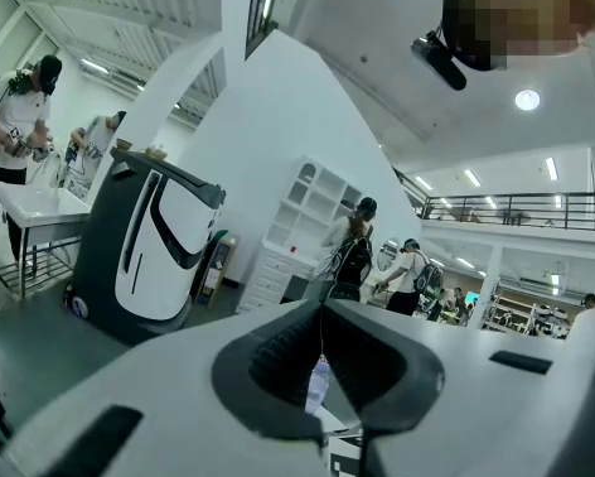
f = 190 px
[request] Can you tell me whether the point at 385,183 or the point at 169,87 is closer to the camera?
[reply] the point at 169,87
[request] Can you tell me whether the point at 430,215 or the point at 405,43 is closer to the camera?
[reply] the point at 405,43
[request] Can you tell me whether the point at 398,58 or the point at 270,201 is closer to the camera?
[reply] the point at 270,201
